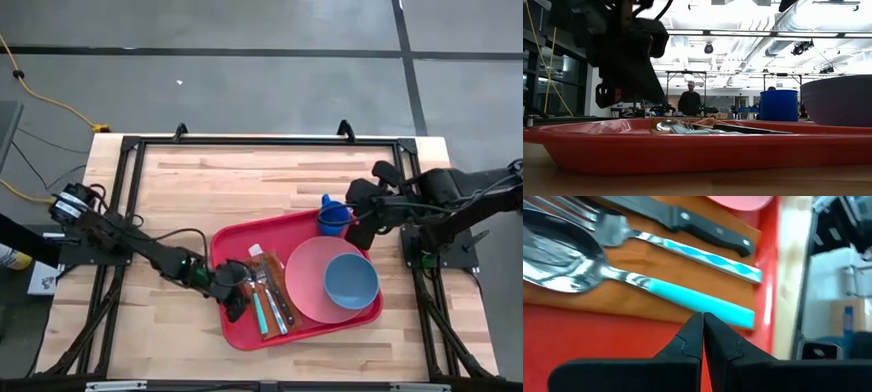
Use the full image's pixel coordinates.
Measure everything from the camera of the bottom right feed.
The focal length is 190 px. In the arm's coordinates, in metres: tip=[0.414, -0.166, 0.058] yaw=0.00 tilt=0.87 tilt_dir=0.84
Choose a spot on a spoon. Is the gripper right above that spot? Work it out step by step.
Spoon: pixel (553, 264)
Going straight down, the gripper lands at: (663, 326)
Gap right in the image: about -0.075 m
Gap up in the image: about 0.029 m
Image right, in the arm's axes = (cos(yaw), sin(yaw)) = (cos(0.00), sin(0.00)) = (1.000, 0.000)
Image up, in the arm's axes = (-sin(yaw), cos(yaw)) = (0.000, 1.000)
Move = gap right * image right + gap up * image up = -0.075 * (1.000, 0.000) + 0.029 * (0.000, 1.000) = (-0.075, 0.029) m
Target = tip + move = (0.414, -0.166) + (-0.075, 0.029) = (0.339, -0.137) m
Distance to move = sqrt((-0.075)^2 + 0.029^2) = 0.080 m
Lined up (within 0.02 m)? 0.080 >= 0.02, so no
